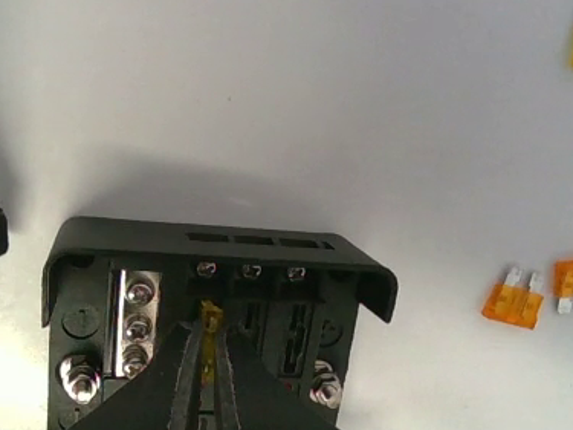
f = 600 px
| distance camera to the spot at x=254, y=245 | 0.16 m |
| the spot at x=5, y=416 depth value | 0.17 m |
| the spot at x=459, y=323 range from camera | 0.20 m |
| camera depth of the spot at x=35, y=283 | 0.16 m |
